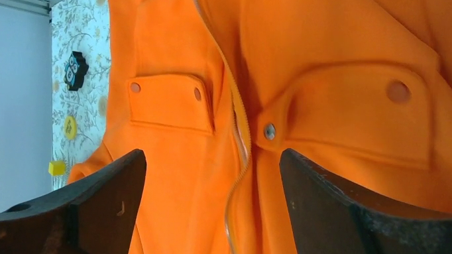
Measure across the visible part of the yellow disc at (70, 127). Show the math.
True span ≈ 5.1 cm
Edges: (70, 115), (70, 139)
Span in pixels = 139 - 115 = 24 px
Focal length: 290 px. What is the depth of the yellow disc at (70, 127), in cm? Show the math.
Depth = focal length × true span / span in pixels = 290 × 5.1 / 24 = 61.6 cm
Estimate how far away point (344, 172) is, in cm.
23.2
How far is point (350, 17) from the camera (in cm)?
20.6
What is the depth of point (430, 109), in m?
0.18
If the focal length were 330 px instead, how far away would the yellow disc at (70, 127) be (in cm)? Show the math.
Depth = focal length × true span / span in pixels = 330 × 5.1 / 24 = 70.1 cm
